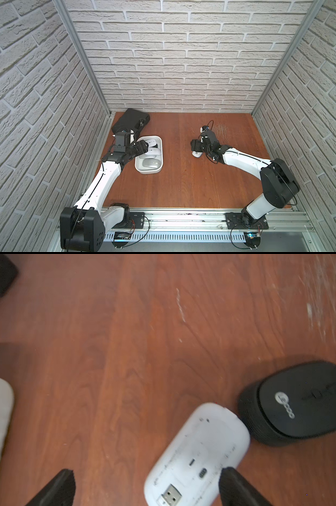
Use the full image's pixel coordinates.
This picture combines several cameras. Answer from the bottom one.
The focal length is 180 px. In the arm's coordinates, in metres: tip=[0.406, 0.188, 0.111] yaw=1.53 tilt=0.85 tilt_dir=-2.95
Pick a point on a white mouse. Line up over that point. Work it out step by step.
White mouse: pixel (197, 469)
Going straight down, the gripper lands at: (169, 467)
Gap right in the picture: about 0.024 m
Gap up in the picture: about -0.001 m
Picture right, in the arm's axes = (cos(yaw), sin(yaw)) = (cos(1.53), sin(1.53)) = (0.041, 0.999)
Picture up, in the arm's axes = (-sin(yaw), cos(yaw)) = (-0.999, 0.041)
Move = gap right * picture right + gap up * picture up = 0.024 * (0.041, 0.999) + (-0.001) * (-0.999, 0.041) = (0.002, 0.024) m
Target = tip + move = (0.406, 0.188) + (0.002, 0.024) = (0.408, 0.212) m
Distance to move = sqrt(0.002^2 + 0.024^2) = 0.024 m
Lined up before the move (within 0.02 m)? 0.024 >= 0.02, so no
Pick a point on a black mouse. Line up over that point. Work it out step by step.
Black mouse: pixel (300, 402)
Going straight down, the gripper lands at: (169, 467)
Gap right in the picture: about 0.114 m
Gap up in the picture: about 0.051 m
Picture right, in the arm's axes = (cos(yaw), sin(yaw)) = (cos(1.53), sin(1.53)) = (0.041, 0.999)
Picture up, in the arm's axes = (-sin(yaw), cos(yaw)) = (-0.999, 0.041)
Move = gap right * picture right + gap up * picture up = 0.114 * (0.041, 0.999) + 0.051 * (-0.999, 0.041) = (-0.046, 0.116) m
Target = tip + move = (0.406, 0.188) + (-0.046, 0.116) = (0.360, 0.304) m
Distance to move = sqrt((-0.046)^2 + 0.116^2) = 0.125 m
Lined up before the move (within 0.02 m)? 0.125 >= 0.02, so no
